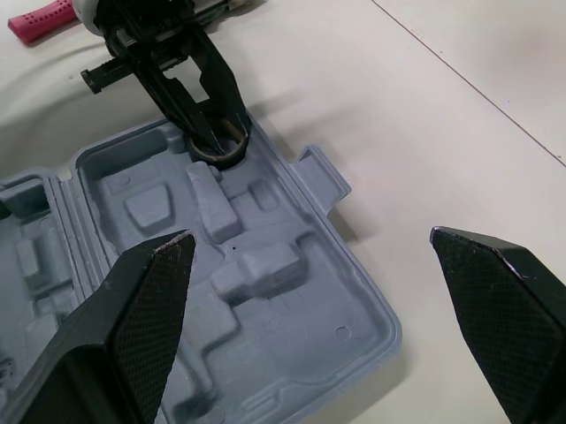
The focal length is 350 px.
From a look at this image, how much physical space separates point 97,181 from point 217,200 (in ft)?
0.281

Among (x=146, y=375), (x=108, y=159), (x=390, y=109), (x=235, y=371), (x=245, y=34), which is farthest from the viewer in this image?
(x=245, y=34)

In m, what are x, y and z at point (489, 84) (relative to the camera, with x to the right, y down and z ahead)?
(0.167, -0.104, 0.278)

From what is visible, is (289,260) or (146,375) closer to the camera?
(146,375)

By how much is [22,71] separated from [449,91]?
1.159 feet

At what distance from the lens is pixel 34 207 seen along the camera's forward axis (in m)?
0.214

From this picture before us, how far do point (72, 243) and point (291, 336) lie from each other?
0.131 meters

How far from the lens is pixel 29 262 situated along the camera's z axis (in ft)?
0.646

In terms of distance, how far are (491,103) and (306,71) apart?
148 mm

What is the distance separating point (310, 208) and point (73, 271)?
5.25 inches

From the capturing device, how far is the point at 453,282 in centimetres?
9.2

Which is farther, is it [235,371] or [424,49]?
[424,49]

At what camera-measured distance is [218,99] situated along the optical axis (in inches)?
9.12

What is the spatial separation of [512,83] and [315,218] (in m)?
0.216

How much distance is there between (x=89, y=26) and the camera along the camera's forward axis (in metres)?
0.200

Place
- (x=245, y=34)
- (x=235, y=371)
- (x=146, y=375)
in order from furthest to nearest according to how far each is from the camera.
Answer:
(x=245, y=34) → (x=235, y=371) → (x=146, y=375)

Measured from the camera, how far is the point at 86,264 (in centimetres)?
18.7

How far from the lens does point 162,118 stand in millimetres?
231

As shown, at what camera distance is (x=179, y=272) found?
0.292 ft

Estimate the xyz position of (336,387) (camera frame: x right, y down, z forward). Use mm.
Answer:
(24, 79, 155)

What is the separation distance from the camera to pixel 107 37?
20.3 cm

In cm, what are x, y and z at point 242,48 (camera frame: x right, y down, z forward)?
(-3.5, -14.1, 29.5)

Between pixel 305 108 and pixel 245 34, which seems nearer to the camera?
pixel 305 108
